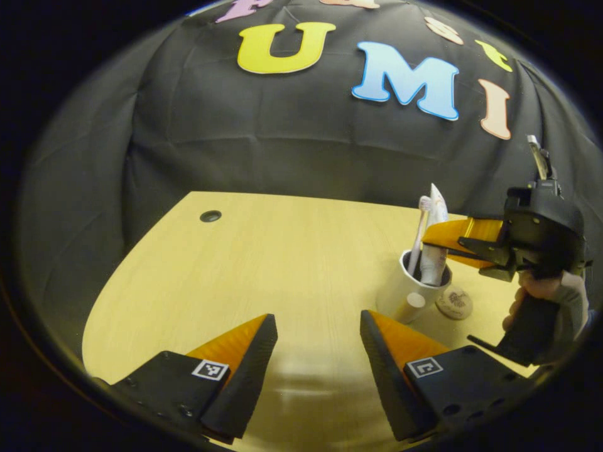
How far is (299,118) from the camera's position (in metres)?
0.68

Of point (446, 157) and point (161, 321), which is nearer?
point (161, 321)

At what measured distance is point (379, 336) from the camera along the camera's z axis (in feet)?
0.34

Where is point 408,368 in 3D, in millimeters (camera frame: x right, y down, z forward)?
(49, 76, 61)

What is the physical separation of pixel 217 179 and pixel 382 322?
34.15 inches

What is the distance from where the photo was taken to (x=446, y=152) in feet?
2.24

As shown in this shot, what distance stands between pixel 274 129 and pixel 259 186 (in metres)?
0.28

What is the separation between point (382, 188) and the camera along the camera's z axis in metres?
0.80

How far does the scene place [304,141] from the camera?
72.9 cm

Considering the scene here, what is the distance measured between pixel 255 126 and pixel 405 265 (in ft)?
2.46

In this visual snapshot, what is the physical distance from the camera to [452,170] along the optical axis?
2.365 feet

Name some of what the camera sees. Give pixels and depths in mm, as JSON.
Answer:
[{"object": "cup", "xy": [413, 295], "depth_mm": 215}]

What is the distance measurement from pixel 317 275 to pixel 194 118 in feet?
2.80

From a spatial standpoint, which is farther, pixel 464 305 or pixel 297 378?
pixel 464 305

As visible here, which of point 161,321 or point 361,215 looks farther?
point 361,215

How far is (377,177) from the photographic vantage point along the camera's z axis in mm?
782

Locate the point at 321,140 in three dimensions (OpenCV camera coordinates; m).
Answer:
(0.074, -0.381, 0.725)

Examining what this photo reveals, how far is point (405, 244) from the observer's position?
1.564 ft
